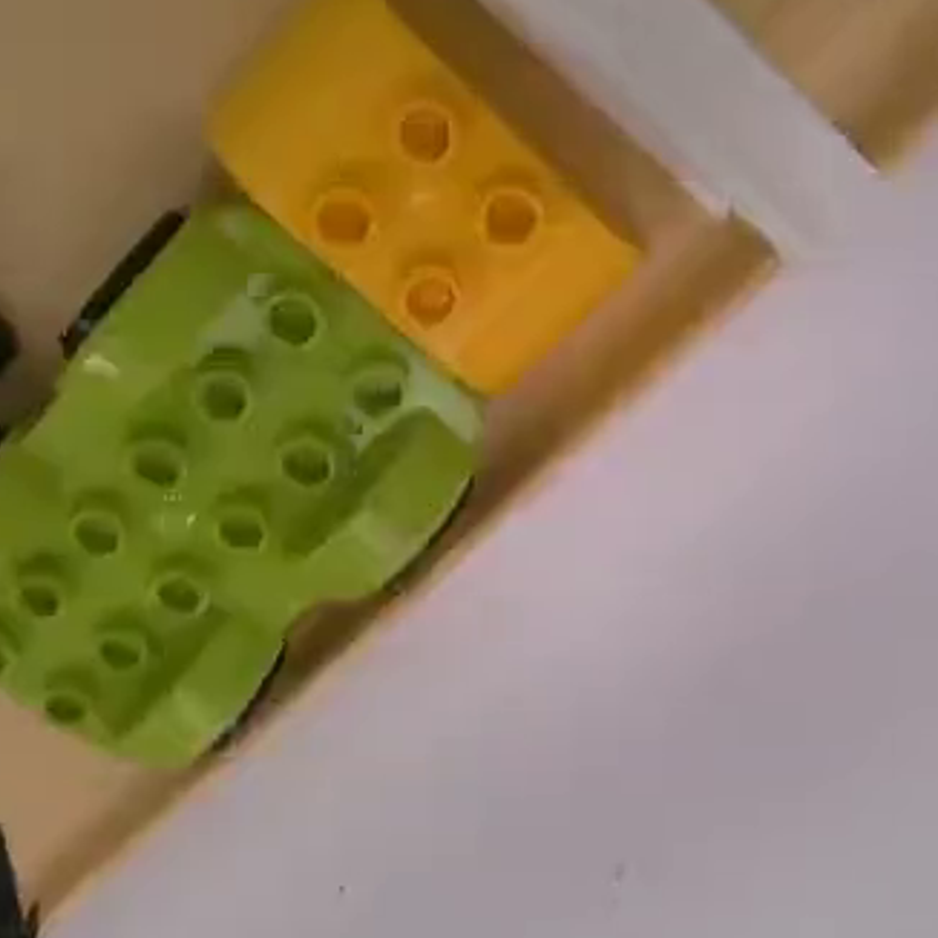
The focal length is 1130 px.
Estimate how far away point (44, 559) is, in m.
0.179
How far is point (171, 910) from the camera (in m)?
0.253
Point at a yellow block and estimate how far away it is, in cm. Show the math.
Position in the image: (346, 128)
Endpoints: (266, 43), (560, 340)
Size in pixels = √((560 − 266)² + (340 − 43)²) = 418 px
Actual size ≈ 6.1 cm
Depth = focal length × actual size / size in pixels = 1130 × 6.1 / 418 = 16.5 cm
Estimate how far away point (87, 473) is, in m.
0.174
